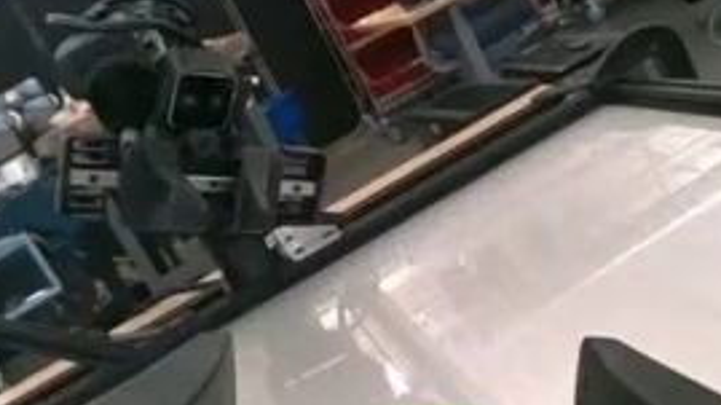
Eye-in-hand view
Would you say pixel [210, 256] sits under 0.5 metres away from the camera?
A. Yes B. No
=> B. No
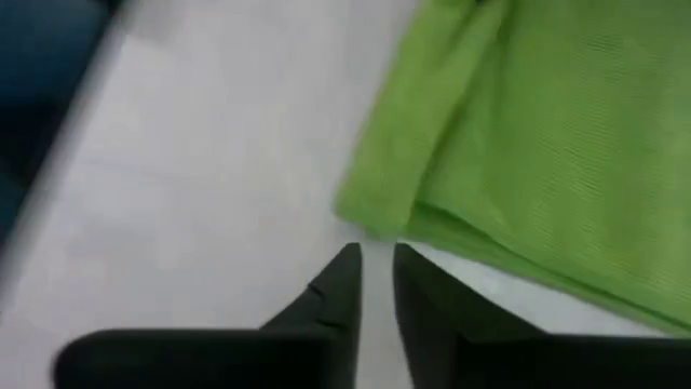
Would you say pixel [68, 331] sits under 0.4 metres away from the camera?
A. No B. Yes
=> B. Yes
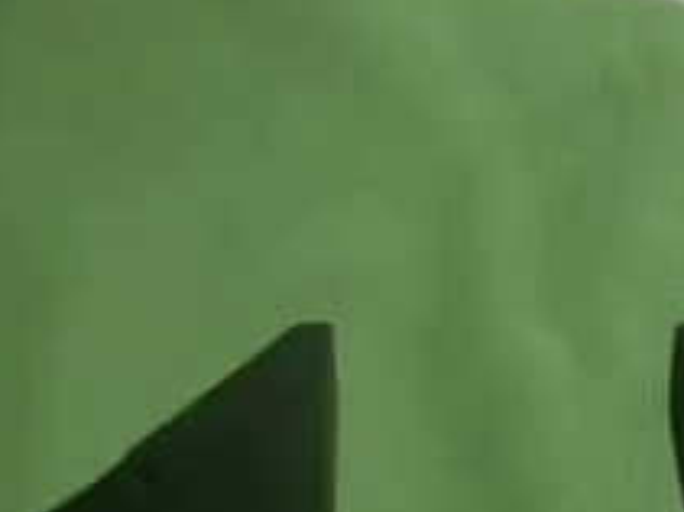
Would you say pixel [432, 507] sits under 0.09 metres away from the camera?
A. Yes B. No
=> B. No
